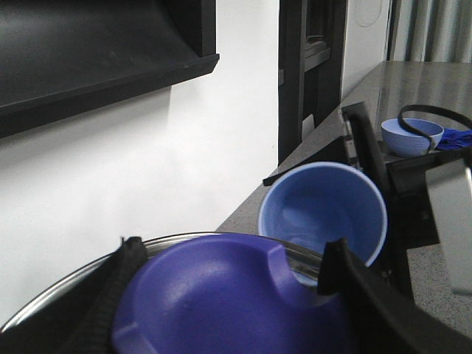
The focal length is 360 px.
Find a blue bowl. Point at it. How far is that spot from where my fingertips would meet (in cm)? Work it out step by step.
Where the fingertips would meet: pixel (235, 265), depth ~ 11.6 cm
Blue bowl: pixel (321, 203), depth ~ 28.4 cm
Forward = object depth - fingertip depth = 28.4 - 11.6 = 16.8 cm
Right of the fingertips ~ 6.7 cm
Down from the fingertips ~ -0.1 cm
Distance = sqrt(forward**2 + right**2 + down**2) = sqrt(16.8**2 + 6.7**2 + (-0.1)**2) = 18.1 cm
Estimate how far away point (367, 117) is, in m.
0.282
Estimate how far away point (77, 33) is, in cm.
30.1
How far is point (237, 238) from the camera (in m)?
0.113
